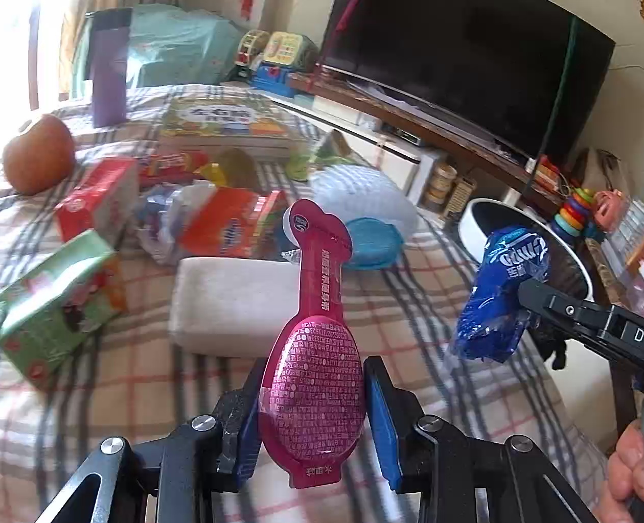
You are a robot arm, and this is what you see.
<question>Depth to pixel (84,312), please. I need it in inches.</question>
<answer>5.4 in.</answer>
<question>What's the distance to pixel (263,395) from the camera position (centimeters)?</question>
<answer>8.9 cm.</answer>
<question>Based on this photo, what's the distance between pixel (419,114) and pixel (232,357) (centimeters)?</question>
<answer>125.5 cm.</answer>
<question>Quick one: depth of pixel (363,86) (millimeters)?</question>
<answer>1330 mm.</answer>
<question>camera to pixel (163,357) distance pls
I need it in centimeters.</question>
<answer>14.9 cm.</answer>
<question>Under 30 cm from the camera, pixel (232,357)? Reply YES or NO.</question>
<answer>YES.</answer>
